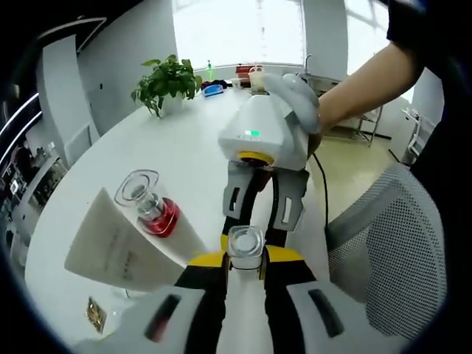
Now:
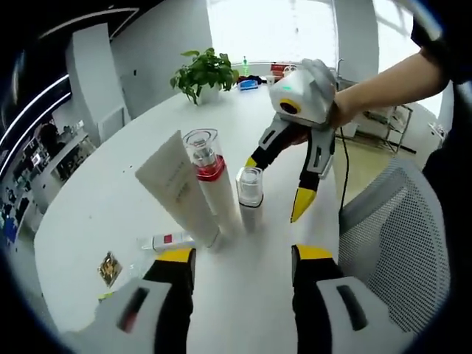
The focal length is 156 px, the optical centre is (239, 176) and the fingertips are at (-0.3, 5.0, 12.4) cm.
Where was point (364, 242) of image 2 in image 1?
[356, 259]
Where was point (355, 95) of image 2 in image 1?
[330, 106]
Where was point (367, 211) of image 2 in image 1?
[359, 227]
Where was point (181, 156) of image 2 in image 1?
[116, 223]
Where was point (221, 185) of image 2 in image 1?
[181, 235]
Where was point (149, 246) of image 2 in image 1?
[124, 294]
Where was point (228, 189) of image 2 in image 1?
[192, 237]
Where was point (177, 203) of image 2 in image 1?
[125, 280]
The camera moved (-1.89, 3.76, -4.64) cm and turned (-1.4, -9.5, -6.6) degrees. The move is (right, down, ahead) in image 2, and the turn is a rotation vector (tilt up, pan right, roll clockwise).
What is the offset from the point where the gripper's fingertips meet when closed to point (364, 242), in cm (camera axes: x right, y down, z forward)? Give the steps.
Match in image 1: (356, 259)
Lens distortion: too large to triangulate
Estimated depth ~ 18.3 cm
Right of the camera ~ 21.5 cm
Down from the camera ~ 11.3 cm
Offset = (right, down, depth) - fingertips = (21.5, 11.3, 18.3) - (-0.3, 5.0, 12.4) = (21.8, 6.3, 5.9) cm
Would the fingertips close on that exact spot? no
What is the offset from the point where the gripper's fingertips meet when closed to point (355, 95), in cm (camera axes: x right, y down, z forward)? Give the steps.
Match in image 1: (330, 106)
Lens distortion: too large to triangulate
Estimated depth ~ 16.6 cm
Right of the camera ~ 17.9 cm
Down from the camera ~ -12.5 cm
Offset = (right, down, depth) - fingertips = (17.9, -12.5, 16.6) - (-0.3, 5.0, 12.4) = (18.2, -17.5, 4.2) cm
Would the fingertips close on that exact spot? no
